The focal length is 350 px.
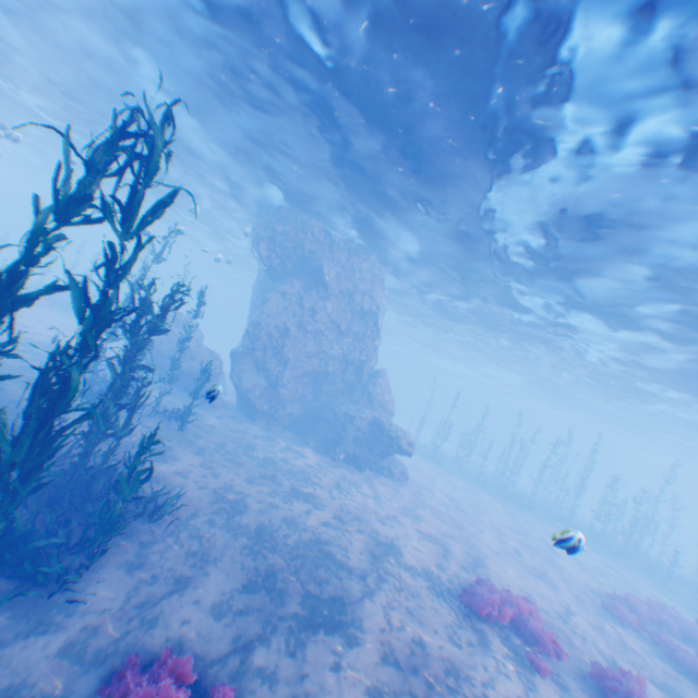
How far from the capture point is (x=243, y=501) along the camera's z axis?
1054 centimetres

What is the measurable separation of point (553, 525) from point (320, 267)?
27435 millimetres

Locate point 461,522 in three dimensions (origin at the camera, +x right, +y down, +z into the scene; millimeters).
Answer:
(5701, 8785, 17625)

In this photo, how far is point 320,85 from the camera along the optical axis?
36.7 feet

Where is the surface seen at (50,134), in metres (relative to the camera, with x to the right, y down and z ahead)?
(-23.85, -17.14, 27.91)

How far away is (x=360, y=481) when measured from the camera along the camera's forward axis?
1720 cm

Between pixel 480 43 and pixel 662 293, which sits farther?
pixel 662 293

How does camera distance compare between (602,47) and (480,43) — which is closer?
(602,47)

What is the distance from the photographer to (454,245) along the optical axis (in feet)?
58.2

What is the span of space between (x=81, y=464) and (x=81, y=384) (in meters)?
7.68

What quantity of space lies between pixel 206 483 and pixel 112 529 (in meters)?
3.69

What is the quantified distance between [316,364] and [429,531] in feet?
36.7

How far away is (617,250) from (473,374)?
152 ft

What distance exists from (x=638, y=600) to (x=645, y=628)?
9.99 feet

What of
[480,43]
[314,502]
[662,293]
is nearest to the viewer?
[480,43]

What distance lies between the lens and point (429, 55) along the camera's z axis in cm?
873

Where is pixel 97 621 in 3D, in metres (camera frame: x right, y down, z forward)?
(-4.34, 4.70, 6.03)

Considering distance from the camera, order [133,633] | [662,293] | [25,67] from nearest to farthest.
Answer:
1. [133,633]
2. [662,293]
3. [25,67]

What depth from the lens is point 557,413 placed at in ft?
199

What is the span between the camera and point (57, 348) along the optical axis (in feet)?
19.0

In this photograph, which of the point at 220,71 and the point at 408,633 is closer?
the point at 408,633

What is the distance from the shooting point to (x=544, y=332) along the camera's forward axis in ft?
79.8

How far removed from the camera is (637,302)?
15.7 m
